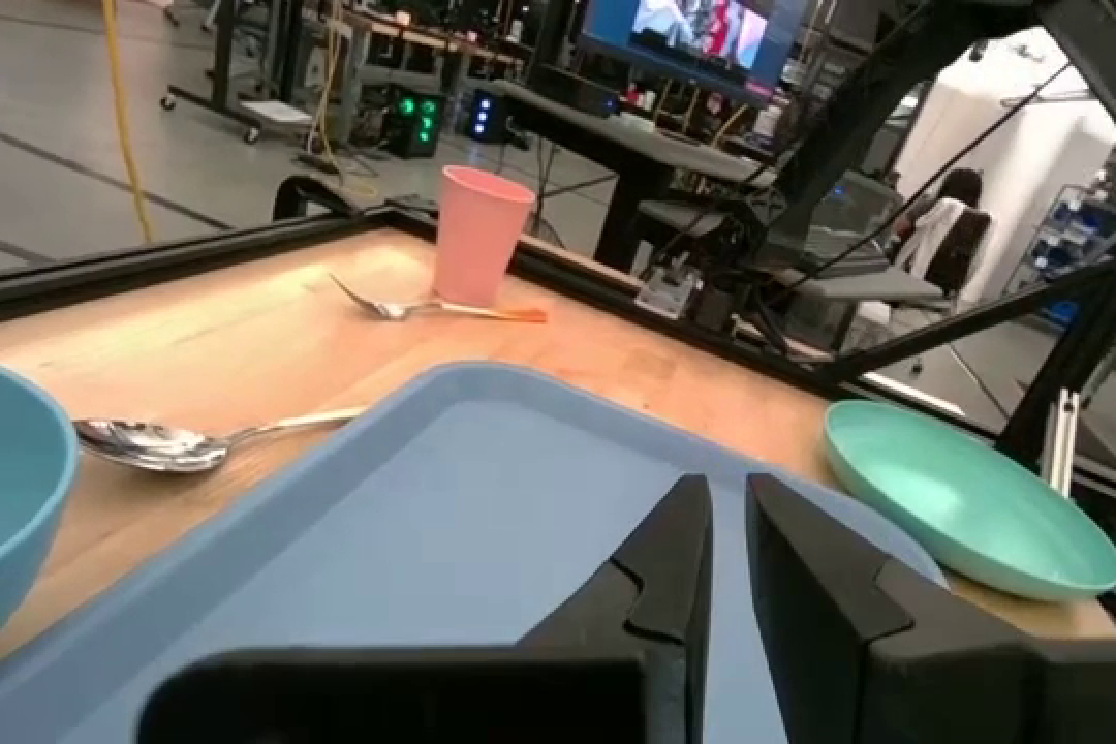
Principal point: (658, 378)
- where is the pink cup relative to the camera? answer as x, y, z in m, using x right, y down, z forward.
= -0.145, -0.150, 0.558
